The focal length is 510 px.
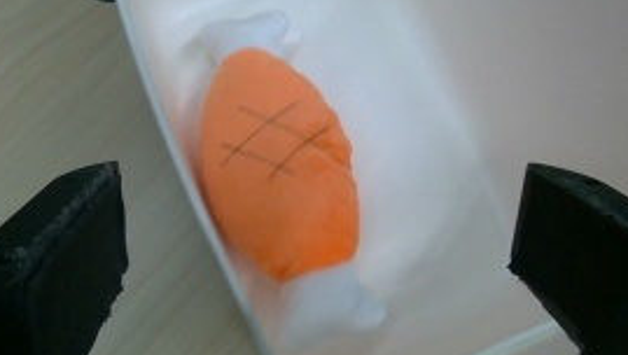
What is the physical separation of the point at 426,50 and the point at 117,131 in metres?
0.191

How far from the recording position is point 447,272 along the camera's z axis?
288 millimetres

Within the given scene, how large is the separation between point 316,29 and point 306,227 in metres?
0.148

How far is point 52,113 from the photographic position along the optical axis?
285mm

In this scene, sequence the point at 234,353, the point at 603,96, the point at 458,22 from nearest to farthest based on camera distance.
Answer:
the point at 603,96, the point at 234,353, the point at 458,22

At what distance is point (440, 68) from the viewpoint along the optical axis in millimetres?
311

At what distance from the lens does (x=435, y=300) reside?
28.2 centimetres

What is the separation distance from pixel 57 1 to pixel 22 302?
0.304m

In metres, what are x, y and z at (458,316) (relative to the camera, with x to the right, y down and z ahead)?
(0.076, 0.073, 0.276)

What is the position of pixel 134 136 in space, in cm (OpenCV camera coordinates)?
(-10.5, -2.4, 28.8)

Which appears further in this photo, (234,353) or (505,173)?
(505,173)

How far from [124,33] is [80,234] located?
0.870 feet

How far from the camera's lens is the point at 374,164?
29.9 centimetres

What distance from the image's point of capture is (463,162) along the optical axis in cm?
30.7

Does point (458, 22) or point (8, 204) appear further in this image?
point (458, 22)

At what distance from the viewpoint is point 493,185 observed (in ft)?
0.991

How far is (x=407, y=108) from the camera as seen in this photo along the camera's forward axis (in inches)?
12.18

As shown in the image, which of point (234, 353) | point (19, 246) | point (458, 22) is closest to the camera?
point (19, 246)

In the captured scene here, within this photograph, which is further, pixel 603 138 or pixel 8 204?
pixel 8 204

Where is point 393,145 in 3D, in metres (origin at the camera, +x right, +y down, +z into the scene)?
(0.046, -0.019, 0.303)

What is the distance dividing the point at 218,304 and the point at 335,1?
0.640ft

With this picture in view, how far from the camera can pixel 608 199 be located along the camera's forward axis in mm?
85

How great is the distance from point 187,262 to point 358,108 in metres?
0.133
